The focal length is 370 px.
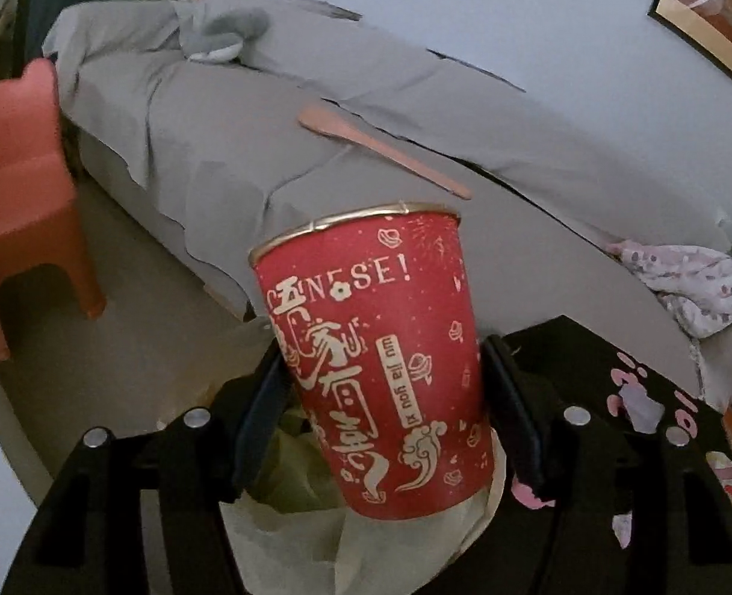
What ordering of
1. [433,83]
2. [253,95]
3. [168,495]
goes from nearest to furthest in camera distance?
[168,495] → [253,95] → [433,83]

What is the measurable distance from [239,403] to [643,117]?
137.8 centimetres

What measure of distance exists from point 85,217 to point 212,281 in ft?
1.890

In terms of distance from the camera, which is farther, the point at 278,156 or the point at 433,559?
the point at 278,156

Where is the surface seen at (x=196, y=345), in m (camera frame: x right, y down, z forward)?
(-0.401, 0.122, 0.810)

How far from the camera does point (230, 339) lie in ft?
0.852

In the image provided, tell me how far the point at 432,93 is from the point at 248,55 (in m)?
0.725

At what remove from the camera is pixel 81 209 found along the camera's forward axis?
940mm

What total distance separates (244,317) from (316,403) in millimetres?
833

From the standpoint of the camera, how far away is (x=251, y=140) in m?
0.709

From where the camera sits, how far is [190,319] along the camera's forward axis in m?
0.853

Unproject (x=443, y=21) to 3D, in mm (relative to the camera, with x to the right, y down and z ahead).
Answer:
(268, -966, 1018)

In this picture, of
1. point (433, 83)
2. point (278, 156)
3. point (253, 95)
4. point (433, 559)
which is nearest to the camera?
point (433, 559)

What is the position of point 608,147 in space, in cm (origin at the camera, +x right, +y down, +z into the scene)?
(69.8, -41.5, 83.2)

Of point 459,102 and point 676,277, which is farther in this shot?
point 459,102

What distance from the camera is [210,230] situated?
2.363ft

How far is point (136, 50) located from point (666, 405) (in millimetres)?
1812

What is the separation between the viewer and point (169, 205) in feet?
2.513

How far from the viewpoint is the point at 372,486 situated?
9.6cm

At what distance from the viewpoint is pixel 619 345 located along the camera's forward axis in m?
0.554

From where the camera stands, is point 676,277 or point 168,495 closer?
point 168,495

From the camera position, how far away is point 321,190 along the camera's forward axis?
65.8cm

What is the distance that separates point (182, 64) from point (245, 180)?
682 millimetres
